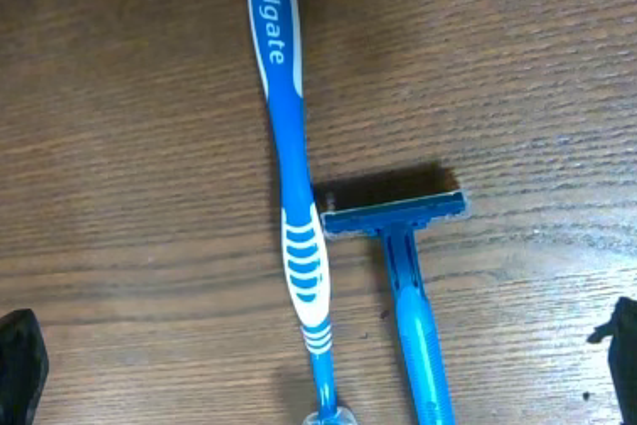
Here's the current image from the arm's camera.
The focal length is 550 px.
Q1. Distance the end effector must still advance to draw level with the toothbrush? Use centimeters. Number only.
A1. 7.1

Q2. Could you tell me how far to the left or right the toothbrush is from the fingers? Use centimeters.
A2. left: 0.7

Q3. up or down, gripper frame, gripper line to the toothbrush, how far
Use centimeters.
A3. up: 2.7

